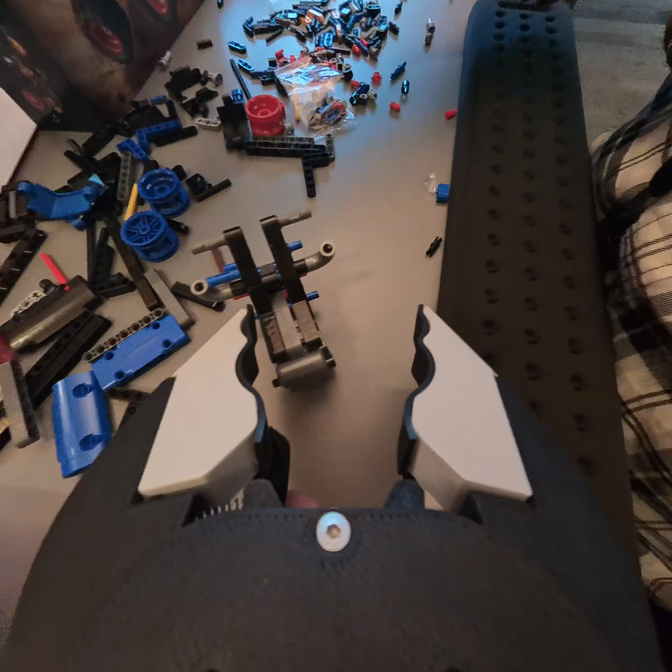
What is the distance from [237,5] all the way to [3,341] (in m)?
0.433

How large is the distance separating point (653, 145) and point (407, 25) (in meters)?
0.296

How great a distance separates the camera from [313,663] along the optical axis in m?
0.037

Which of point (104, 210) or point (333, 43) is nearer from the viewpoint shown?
point (104, 210)

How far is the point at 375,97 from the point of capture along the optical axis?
26.3 centimetres

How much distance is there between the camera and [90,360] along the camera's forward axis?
6.87 inches

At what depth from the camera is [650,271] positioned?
0.468ft

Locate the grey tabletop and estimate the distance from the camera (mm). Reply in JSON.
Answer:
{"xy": [378, 225], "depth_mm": 216}

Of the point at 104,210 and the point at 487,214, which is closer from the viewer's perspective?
the point at 487,214

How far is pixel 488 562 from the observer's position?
45 millimetres

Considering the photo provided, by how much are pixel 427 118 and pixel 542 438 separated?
0.293m

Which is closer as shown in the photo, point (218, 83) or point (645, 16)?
point (218, 83)

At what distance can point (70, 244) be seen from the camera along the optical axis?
216mm

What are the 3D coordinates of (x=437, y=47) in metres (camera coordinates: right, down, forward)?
(0.106, -0.301, 0.294)

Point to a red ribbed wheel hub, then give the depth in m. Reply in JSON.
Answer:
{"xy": [265, 115], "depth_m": 0.234}

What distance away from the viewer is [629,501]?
13.1cm

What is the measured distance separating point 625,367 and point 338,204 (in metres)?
0.215

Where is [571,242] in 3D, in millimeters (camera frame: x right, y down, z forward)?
(152, -60, 182)

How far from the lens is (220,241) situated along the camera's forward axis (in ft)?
0.412
